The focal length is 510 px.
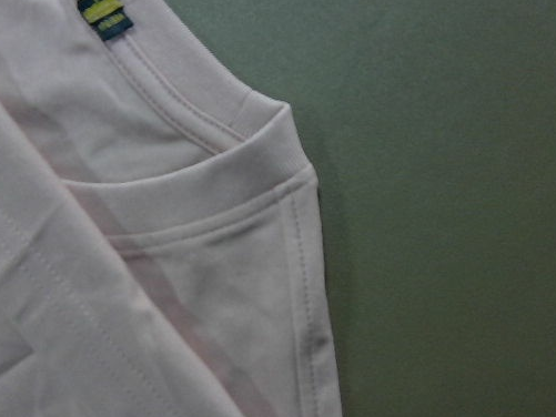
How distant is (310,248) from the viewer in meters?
0.15

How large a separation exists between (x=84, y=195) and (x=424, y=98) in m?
0.11

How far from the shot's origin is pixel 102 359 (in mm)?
153

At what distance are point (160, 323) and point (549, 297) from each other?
0.12m

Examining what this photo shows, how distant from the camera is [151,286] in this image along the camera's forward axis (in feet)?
0.51

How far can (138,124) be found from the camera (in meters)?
0.16

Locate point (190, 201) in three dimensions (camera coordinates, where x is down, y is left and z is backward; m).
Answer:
(-0.002, 0.027, -0.156)

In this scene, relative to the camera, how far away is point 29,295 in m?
0.15

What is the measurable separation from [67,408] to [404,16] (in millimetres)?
158

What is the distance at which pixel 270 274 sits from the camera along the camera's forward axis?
0.15m

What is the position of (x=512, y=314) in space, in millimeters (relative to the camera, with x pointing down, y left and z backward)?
(31, -68, -153)

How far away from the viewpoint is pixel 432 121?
157 millimetres

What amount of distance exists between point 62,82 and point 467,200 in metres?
0.13

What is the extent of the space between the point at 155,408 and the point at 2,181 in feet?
0.27

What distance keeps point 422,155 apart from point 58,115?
0.11 m

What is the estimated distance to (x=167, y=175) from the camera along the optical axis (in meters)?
0.16

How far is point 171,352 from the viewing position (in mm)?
153

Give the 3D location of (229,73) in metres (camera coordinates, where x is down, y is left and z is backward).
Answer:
(-0.042, 0.015, -0.159)
